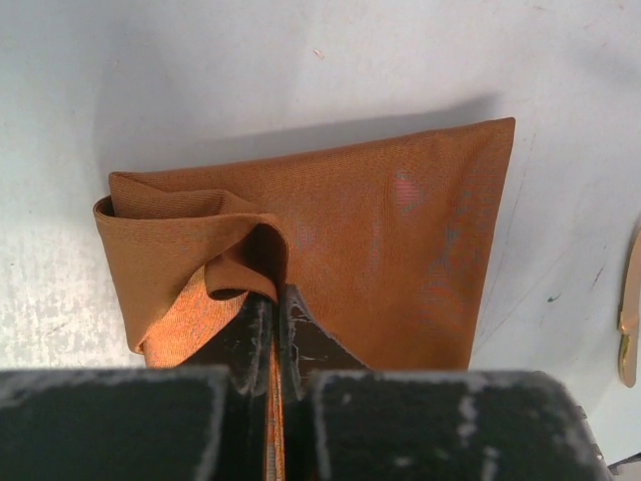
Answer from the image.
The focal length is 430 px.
From the camera's viewpoint, is the point at (585, 83) closer in than the point at (42, 302)? Reply YES or NO. NO
Estimate depth: the point at (552, 360). Answer in a sentence. Its depth is about 13.8 inches.
Estimate the camera's range to the point at (98, 200). Tell me briefly. Around 5.1 inches.
What is the distance between the camera and the point at (251, 196)? Tell me briefly. Approximately 6.1 inches.
What depth would a depth sensor at the camera report for the point at (418, 322)? Tell me briefly. Roughly 9.5 inches.
Tell me the distance between the camera and the point at (219, 25). Answer in a sentence. The depth is 5.3 inches.
Distance of the point at (418, 322) relative to the point at (552, 360)? Tell me briefly. Just about 6.9 inches.
